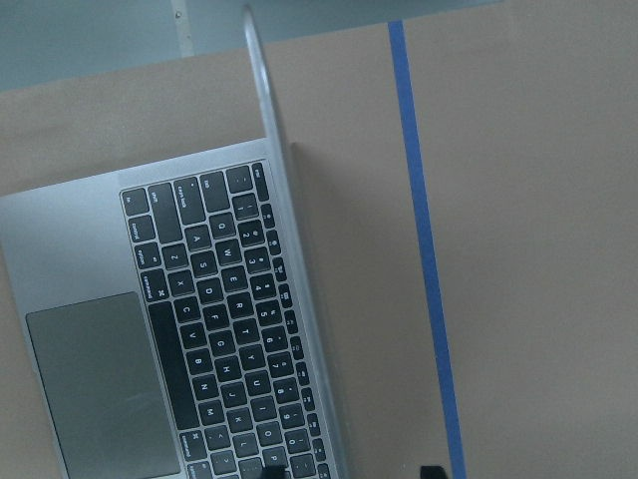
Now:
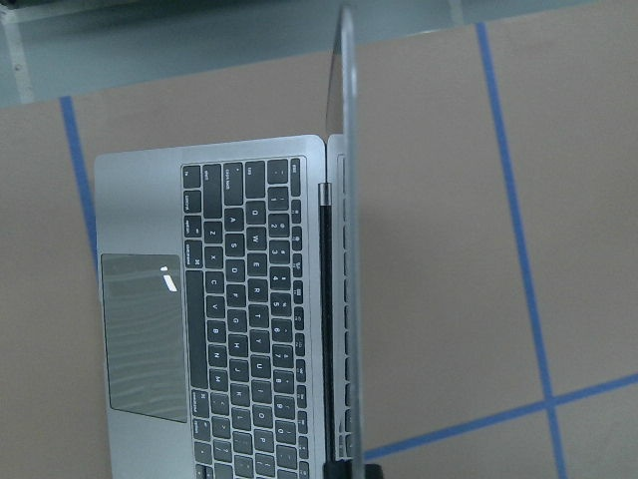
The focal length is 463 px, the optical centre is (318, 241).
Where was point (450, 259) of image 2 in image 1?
out of view
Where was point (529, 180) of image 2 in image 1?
out of view
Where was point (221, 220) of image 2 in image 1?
moved
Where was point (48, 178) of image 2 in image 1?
[365, 132]
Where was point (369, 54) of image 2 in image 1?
out of view
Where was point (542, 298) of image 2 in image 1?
out of view
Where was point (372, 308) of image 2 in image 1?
out of view
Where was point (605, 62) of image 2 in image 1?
out of view
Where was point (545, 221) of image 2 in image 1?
out of view
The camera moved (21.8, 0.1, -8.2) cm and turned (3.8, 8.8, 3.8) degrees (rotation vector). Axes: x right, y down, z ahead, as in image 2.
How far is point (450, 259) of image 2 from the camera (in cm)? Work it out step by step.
Match in image 1: out of view, so can't triangulate
Estimated depth ≈ 45.1 cm
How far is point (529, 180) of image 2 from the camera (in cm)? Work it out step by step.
Match in image 1: out of view, so can't triangulate
Estimated depth ≈ 45.7 cm
